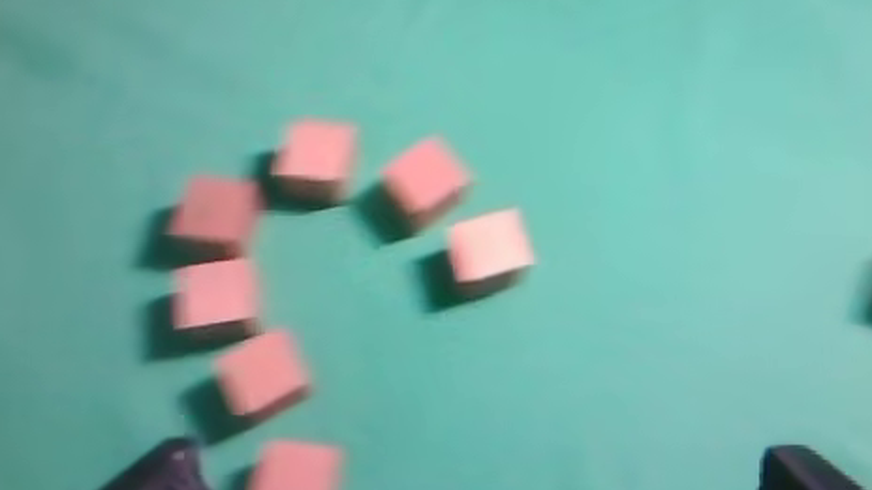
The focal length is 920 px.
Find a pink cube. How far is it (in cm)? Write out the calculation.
Location: (294, 481)
Edge pixels: (252, 474), (339, 486)
Apparent size = sqrt((339 - 252)**2 + (486 - 474)**2) = 88 px
True size ~ 3.7 cm
Depth = focal length * true size / apparent size = 920 * 3.7 / 88 = 38.7 cm
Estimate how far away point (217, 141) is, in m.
0.478
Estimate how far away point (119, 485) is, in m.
0.101
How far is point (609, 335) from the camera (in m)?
0.452
